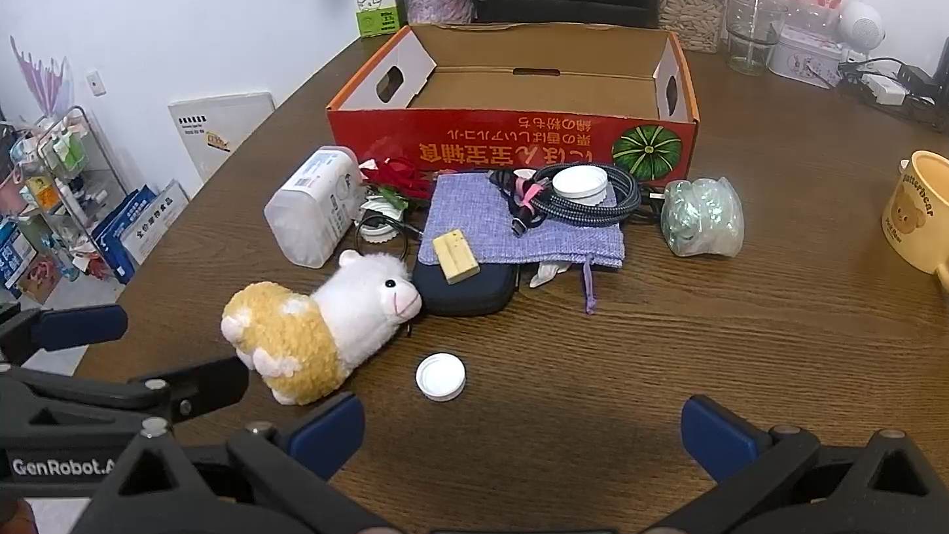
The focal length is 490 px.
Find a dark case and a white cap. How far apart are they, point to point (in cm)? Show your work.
Dark case: at (472, 294), depth ~ 31.5 cm
White cap: at (440, 376), depth ~ 29.6 cm
Offset across the image ~ 5.4 cm
Depth offset = 31.5 - 29.6 = 1.9 cm
Straight-line distance = sqrt(offset across the image**2 + depth offset**2) = sqrt(5.4**2 + 1.9**2) = 5.7 cm
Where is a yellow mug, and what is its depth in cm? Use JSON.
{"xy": [936, 216], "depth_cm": 30.4}
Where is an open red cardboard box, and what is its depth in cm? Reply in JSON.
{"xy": [511, 146], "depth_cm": 40.8}
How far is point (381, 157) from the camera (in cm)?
43.8
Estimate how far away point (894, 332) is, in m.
0.30
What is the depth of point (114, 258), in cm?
120.9
